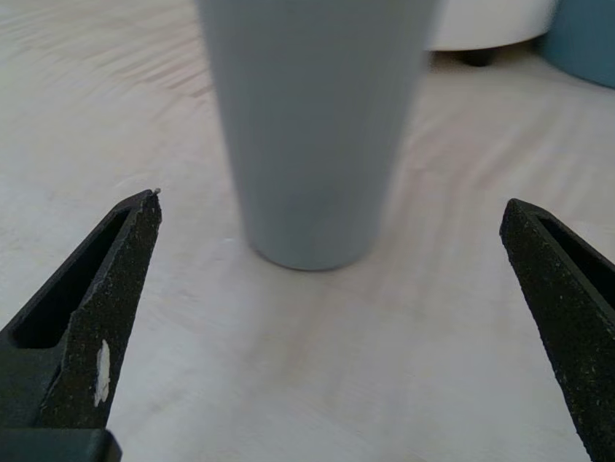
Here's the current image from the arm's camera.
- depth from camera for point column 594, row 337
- 0.085 meters.
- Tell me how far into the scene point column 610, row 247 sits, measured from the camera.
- 0.194 meters.
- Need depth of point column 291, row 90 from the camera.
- 0.127 meters.
